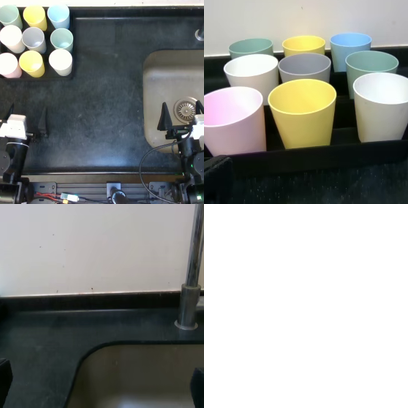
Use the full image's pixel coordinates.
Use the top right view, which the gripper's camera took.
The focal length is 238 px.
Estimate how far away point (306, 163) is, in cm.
27.2
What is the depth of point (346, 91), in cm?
40.9
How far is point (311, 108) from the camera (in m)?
0.30
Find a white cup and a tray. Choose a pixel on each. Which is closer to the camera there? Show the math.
White cup: pixel (386, 105), depth ≈ 24.4 cm
Tray: pixel (398, 145), depth ≈ 26.9 cm
Compare the depths: 24.4 < 26.9
Answer: white cup
